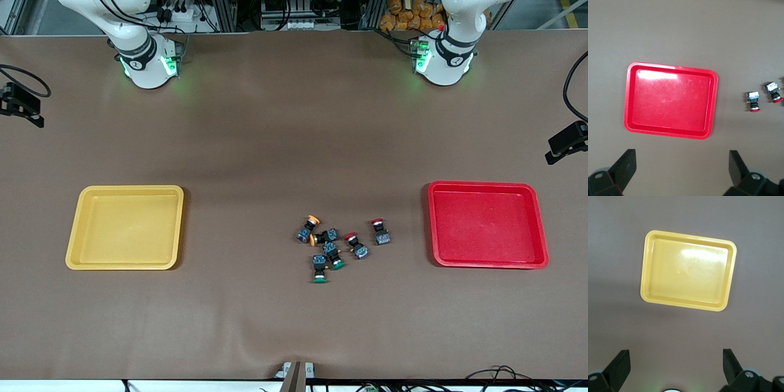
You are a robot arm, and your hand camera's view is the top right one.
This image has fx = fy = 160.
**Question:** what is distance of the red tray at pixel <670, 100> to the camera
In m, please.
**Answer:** It's roughly 0.619 metres from the lens.

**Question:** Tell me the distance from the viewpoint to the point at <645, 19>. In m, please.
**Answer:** Roughly 0.593 metres from the viewpoint.

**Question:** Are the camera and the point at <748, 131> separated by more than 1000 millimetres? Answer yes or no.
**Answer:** no

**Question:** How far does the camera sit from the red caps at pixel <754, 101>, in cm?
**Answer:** Approximately 58.6 centimetres.

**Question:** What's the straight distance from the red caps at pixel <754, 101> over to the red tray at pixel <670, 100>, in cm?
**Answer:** I'd say 31.8 centimetres.

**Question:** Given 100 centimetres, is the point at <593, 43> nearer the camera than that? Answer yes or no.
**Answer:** yes

